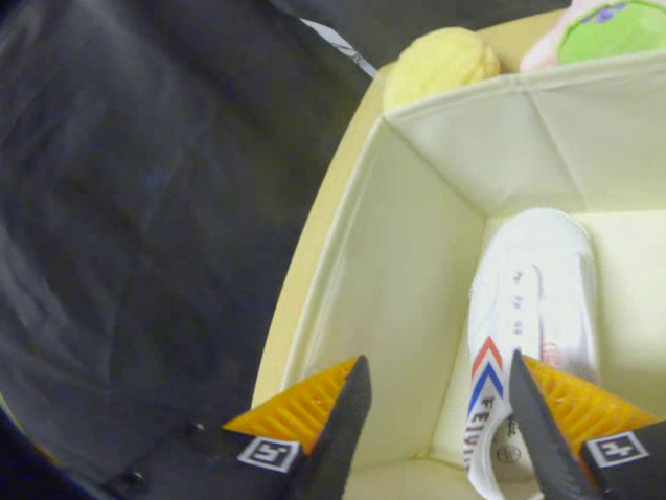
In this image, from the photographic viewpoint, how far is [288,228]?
73.4 centimetres

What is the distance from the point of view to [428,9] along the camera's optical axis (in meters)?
0.527

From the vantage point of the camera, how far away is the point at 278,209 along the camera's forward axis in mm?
720

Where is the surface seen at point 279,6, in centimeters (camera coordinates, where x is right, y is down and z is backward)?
(-19.5, -64.2, -62.2)

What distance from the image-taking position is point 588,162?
0.158m

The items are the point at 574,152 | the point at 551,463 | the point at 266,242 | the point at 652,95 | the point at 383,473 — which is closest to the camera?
the point at 551,463

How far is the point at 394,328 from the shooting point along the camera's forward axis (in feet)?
0.719

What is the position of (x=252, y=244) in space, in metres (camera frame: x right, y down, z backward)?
(-0.168, -0.012, -0.697)

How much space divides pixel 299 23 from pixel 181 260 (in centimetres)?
65.8

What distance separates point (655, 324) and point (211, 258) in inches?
26.79

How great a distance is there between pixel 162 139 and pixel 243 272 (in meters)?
0.340

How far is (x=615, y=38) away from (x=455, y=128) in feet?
0.617

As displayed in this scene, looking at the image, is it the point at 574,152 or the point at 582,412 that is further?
the point at 574,152

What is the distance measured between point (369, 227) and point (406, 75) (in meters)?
0.280

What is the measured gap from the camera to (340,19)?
627 millimetres

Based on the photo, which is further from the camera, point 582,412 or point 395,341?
point 395,341

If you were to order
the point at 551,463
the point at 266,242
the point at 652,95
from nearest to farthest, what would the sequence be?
the point at 551,463, the point at 652,95, the point at 266,242

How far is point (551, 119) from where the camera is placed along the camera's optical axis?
139 mm

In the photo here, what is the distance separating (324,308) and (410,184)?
0.109m

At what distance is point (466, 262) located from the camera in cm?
27.1

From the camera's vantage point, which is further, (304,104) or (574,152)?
(304,104)

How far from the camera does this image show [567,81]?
0.109 meters

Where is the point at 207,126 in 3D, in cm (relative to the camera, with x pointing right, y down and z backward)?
(-27.0, -26.7, -61.8)
